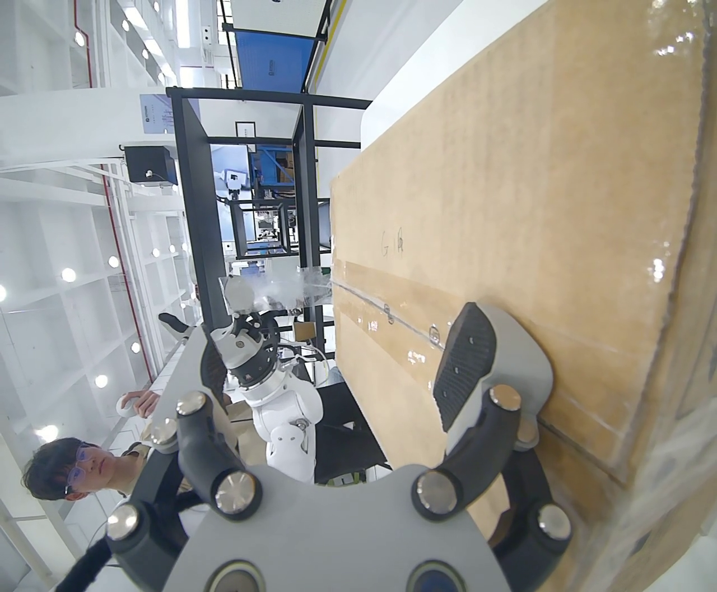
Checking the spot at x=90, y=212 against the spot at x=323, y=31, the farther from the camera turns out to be the spot at x=90, y=212.
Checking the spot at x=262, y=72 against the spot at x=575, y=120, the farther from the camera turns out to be the spot at x=262, y=72.
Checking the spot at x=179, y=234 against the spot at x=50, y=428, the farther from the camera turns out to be the spot at x=179, y=234.
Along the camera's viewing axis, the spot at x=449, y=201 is 0.12 metres out.
